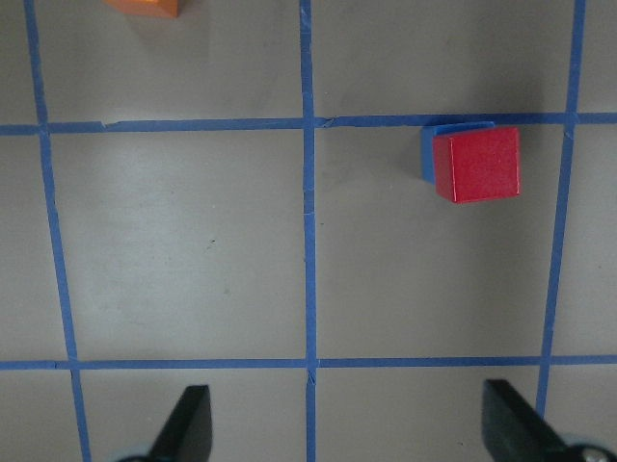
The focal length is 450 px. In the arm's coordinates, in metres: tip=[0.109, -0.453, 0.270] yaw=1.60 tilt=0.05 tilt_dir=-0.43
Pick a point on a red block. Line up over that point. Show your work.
Red block: at (476, 161)
Where the gripper would land: (330, 250)
Error right in the picture ≈ 0.103 m
Error up in the picture ≈ 0.084 m
Picture right, in the arm's axes = (cos(yaw), sin(yaw)) = (cos(1.60), sin(1.60)) = (-0.029, 1.000)
Picture up, in the arm's axes = (-sin(yaw), cos(yaw)) = (-1.000, -0.029)
Move = error right × picture right + error up × picture up = 0.103 × (-0.029, 1.000) + 0.084 × (-1.000, -0.029) = (-0.087, 0.101) m
Target = tip + move = (0.109, -0.453) + (-0.087, 0.101) = (0.022, -0.352) m
Distance to move = √((-0.087)² + 0.101²) = 0.133 m
Lined up to begin with (within 0.02 m)? 0.133 ≥ 0.02, so no
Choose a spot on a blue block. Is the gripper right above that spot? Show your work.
Blue block: at (429, 132)
Where the gripper would land: (330, 250)
Error right in the picture ≈ 0.083 m
Error up in the picture ≈ 0.109 m
Picture right, in the arm's axes = (cos(yaw), sin(yaw)) = (cos(1.60), sin(1.60)) = (-0.029, 1.000)
Picture up, in the arm's axes = (-sin(yaw), cos(yaw)) = (-1.000, -0.029)
Move = error right × picture right + error up × picture up = 0.083 × (-0.029, 1.000) + 0.109 × (-1.000, -0.029) = (-0.111, 0.080) m
Target = tip + move = (0.109, -0.453) + (-0.111, 0.080) = (-0.002, -0.373) m
Distance to move = √((-0.111)² + 0.080²) = 0.137 m
Lined up (within 0.02 m)? 0.137 ≥ 0.02, so no
